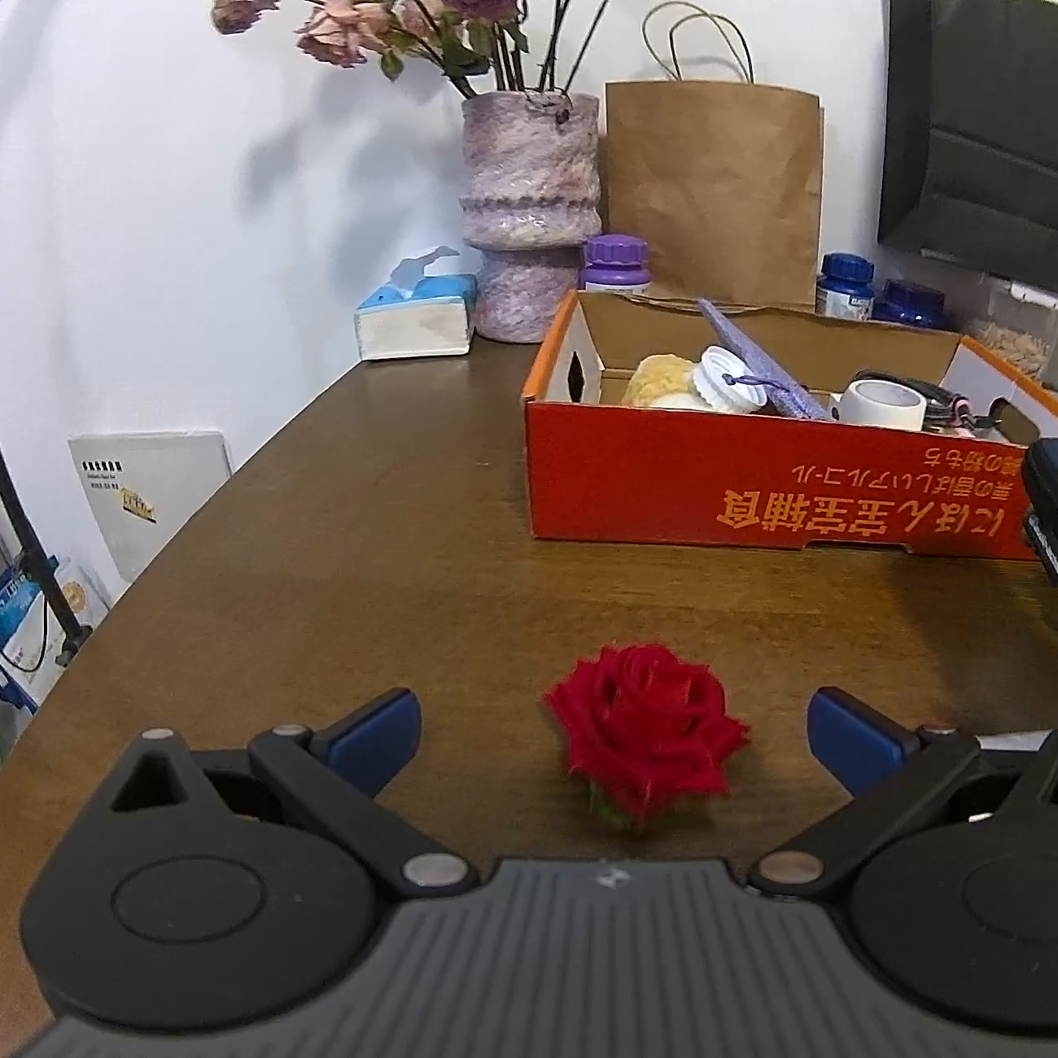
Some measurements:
1. Measure the width of the red rose from the image. (in cm) Tell me briefly.
The red rose: about 4.9cm.
2. I'd like to know which is nearer the camera: the vase or the cardboard box near x=640, y=475. Tell me briefly.
The nearer one is the cardboard box.
3. Which is nearer in depth, the brown paper bag or the red rose? Tell me briefly.
The red rose is closest.
